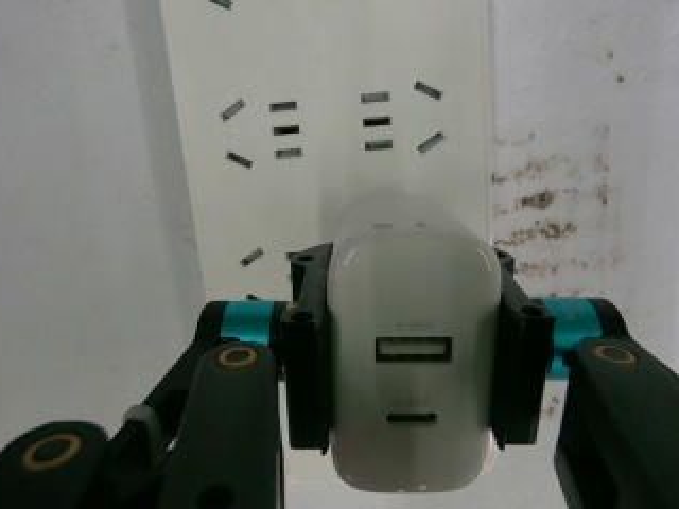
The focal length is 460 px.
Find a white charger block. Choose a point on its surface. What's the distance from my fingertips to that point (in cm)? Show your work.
Where the fingertips would meet: pixel (386, 280), depth ≈ 11.2 cm
White charger block: pixel (414, 272), depth ≈ 7.8 cm
Ahead = object depth - fingertip depth = 7.8 - 11.2 = -3.4 cm
Right of the fingertips ≈ 0.2 cm
Down from the fingertips ≈ -0.3 cm
Straight-line distance = sqrt(ahead^2 + right^2 + down^2) = sqrt((-3.4)^2 + 0.2^2 + (-0.3)^2) = 3.4 cm
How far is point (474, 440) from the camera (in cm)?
8.6
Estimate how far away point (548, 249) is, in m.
0.16
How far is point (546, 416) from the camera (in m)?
0.17
